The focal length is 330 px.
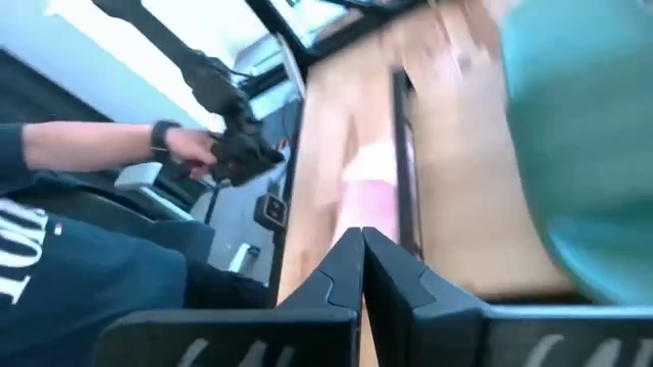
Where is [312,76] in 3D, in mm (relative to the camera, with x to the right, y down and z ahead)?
(-49, -253, 770)

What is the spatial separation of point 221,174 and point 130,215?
3.856ft

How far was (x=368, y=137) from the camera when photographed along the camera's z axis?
550mm

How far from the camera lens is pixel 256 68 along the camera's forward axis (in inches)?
36.49

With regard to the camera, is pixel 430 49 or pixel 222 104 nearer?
pixel 222 104

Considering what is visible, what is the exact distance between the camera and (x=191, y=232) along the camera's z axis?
4.099 ft

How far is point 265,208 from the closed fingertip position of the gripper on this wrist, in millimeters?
418

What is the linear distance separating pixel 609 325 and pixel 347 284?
0.04m

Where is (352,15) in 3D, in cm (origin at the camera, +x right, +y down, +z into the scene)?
(4.4, -39.2, 76.0)

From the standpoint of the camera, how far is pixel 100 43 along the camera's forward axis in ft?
7.58

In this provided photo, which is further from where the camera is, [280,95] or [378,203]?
[280,95]

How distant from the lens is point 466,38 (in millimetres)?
551

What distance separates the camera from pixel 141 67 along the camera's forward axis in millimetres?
2516

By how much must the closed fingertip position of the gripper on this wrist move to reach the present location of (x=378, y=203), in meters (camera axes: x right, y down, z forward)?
(0.047, 0.005, 0.322)

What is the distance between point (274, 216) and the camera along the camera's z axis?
0.52 m

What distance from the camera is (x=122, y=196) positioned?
1.43 metres

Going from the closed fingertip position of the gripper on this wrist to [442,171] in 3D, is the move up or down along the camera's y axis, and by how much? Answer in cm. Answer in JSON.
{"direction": "up", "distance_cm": 3.6}

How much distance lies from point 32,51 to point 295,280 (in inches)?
106.56

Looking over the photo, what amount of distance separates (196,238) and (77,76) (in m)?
1.94

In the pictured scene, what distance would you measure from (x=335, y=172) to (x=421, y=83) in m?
0.21

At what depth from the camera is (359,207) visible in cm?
44.6

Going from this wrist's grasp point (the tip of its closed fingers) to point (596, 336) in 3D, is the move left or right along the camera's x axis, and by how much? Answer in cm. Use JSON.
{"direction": "right", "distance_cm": 1.8}

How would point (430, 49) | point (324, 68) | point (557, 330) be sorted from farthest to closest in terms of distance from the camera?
1. point (324, 68)
2. point (430, 49)
3. point (557, 330)

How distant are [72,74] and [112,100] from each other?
0.28 metres

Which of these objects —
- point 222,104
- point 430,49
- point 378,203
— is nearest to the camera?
point 378,203

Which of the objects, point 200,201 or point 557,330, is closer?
point 557,330

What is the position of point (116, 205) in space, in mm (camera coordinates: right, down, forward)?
(-932, 85, 1410)
